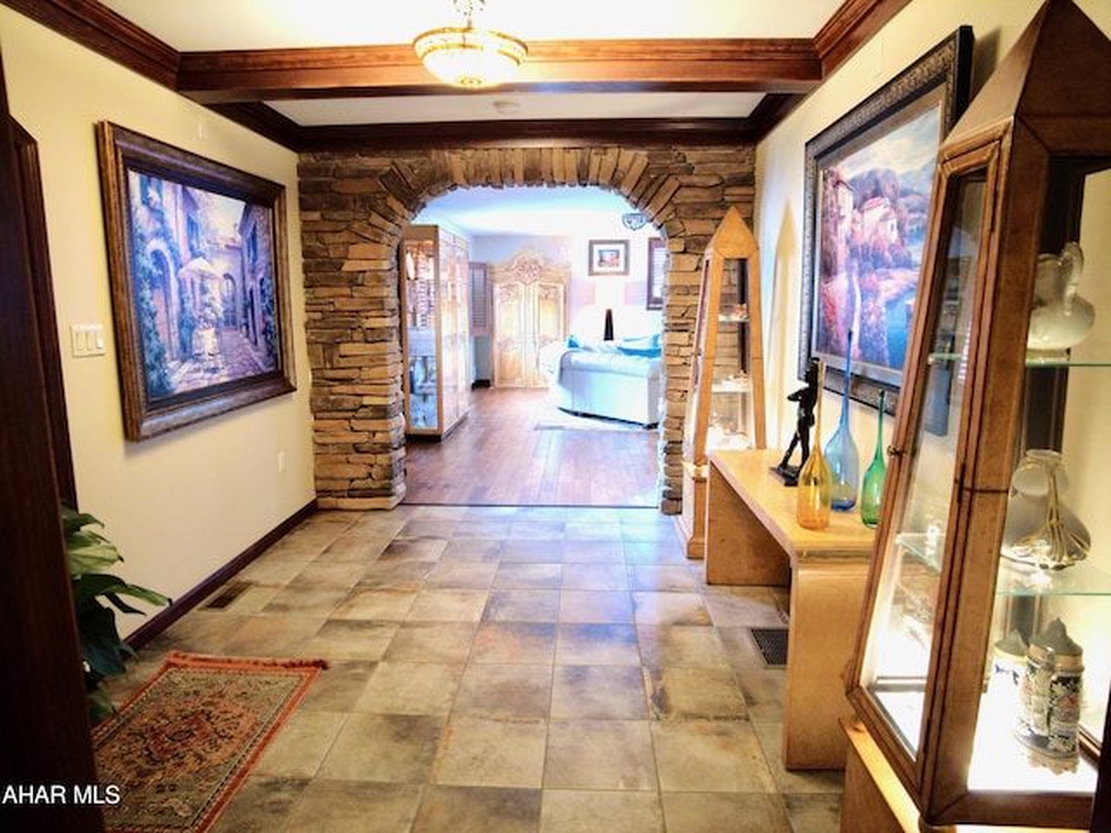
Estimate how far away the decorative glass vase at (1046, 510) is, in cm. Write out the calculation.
Edge pixels: (1046, 449), (1046, 569)
Actual size ≈ 20.4 cm
Apparent size = 569 − 449 = 120 px
Focal length ≈ 680 px
Distance = focal length × actual size ÷ apparent size = 680 × 20.4 ÷ 120 = 115.6 cm
